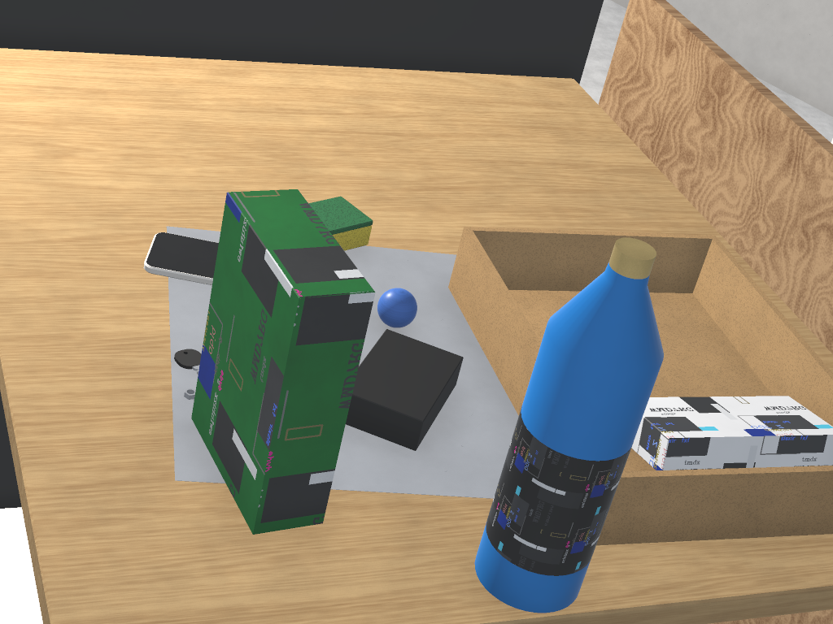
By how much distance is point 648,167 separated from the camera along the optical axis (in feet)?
6.251

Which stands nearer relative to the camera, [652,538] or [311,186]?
[652,538]

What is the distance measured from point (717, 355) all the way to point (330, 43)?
72.8cm

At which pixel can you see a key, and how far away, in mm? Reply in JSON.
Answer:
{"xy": [188, 359], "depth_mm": 1326}

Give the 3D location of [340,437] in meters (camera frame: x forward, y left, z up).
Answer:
(1.132, 0.059, -0.098)

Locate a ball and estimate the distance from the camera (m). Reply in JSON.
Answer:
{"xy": [397, 308], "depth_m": 1.425}

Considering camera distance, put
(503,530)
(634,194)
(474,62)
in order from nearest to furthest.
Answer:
(503,530), (634,194), (474,62)

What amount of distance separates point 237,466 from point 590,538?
286 mm

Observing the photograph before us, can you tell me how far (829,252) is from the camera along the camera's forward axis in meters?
1.694

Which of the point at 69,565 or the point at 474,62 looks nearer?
the point at 69,565

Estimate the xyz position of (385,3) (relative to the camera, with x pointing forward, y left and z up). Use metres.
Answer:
(1.945, 0.042, 0.413)

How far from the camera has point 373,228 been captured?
63.51 inches

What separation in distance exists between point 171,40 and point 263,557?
3.079 feet

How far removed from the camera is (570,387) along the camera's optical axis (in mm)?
1037

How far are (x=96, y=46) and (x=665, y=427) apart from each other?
942 mm

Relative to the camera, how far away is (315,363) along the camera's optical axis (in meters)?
1.076

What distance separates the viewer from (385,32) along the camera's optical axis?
1970mm

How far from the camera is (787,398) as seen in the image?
1.415 m

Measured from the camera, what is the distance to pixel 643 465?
1.335 meters
